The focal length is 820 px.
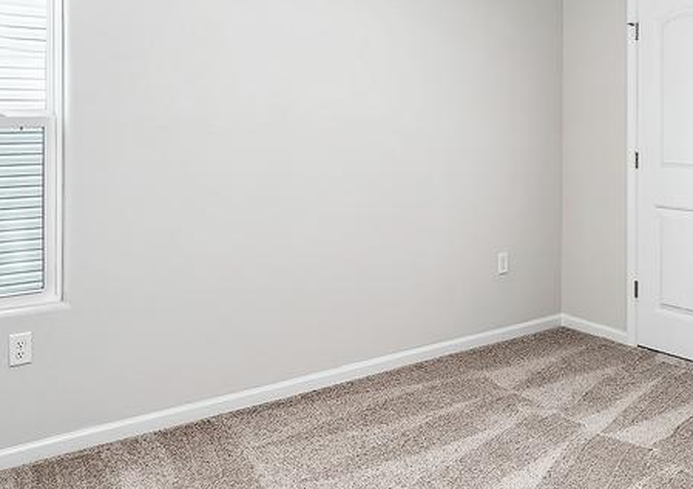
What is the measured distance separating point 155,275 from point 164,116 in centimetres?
68

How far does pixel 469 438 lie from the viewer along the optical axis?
3.44 meters

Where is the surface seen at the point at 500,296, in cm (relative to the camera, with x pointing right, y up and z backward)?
(94, -32, -489)

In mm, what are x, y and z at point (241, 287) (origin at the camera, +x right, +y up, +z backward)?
(-478, -201, -3876)

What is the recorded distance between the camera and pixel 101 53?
3.44m

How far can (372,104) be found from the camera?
4.25m

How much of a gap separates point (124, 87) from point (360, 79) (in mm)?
1212

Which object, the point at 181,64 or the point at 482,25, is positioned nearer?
the point at 181,64

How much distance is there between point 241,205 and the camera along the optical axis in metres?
3.85

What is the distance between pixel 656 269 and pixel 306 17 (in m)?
2.40

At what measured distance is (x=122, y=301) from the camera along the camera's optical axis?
357 cm

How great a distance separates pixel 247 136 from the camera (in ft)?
12.6

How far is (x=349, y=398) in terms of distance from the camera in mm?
4004

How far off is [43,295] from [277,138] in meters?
1.24

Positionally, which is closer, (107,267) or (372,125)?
(107,267)

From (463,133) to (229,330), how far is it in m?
1.76

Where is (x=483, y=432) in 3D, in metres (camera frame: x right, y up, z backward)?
(0.60, -0.82, -3.50)

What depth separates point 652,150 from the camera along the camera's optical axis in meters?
4.54

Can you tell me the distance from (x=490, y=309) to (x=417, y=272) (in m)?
0.63

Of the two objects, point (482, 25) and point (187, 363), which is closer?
point (187, 363)

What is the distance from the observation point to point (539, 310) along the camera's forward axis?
510 centimetres
